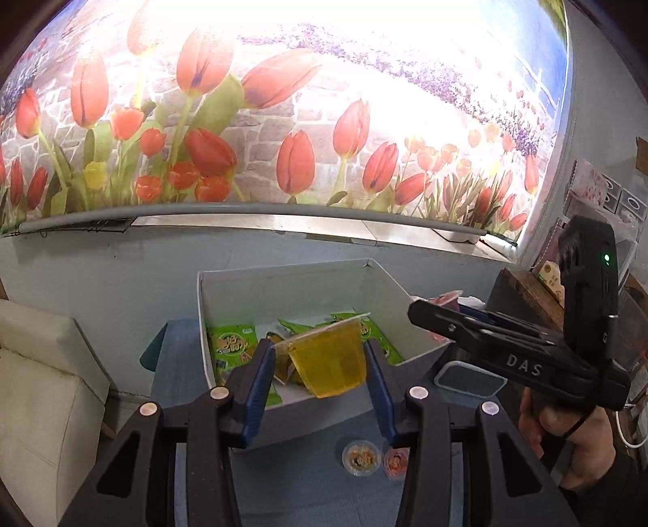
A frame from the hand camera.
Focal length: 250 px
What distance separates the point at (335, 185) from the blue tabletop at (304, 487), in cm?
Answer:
43.3 centimetres
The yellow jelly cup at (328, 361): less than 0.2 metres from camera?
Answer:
yes
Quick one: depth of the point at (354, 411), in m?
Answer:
0.285 metres
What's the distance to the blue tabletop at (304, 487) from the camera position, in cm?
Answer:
21.5 centimetres
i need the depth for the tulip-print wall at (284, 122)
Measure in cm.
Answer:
30.1 centimetres
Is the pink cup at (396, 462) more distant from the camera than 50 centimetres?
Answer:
no
